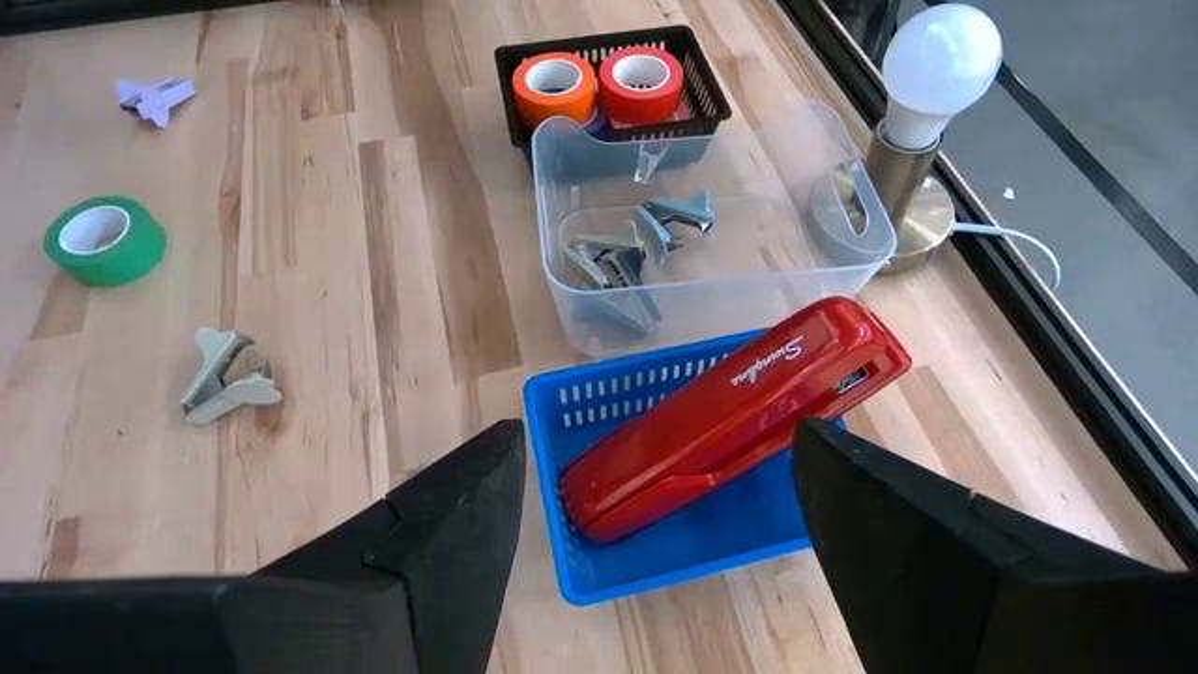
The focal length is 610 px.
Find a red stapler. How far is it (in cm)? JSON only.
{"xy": [830, 354], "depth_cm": 24.3}
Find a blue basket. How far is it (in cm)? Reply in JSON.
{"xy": [738, 527], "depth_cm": 32.6}
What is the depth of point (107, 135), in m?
0.482
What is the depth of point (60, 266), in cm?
41.5
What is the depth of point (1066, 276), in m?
1.474
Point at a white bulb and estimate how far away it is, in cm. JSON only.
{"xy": [942, 58], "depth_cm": 32.3}
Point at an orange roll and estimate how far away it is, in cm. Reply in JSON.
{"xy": [555, 75], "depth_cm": 46.3}
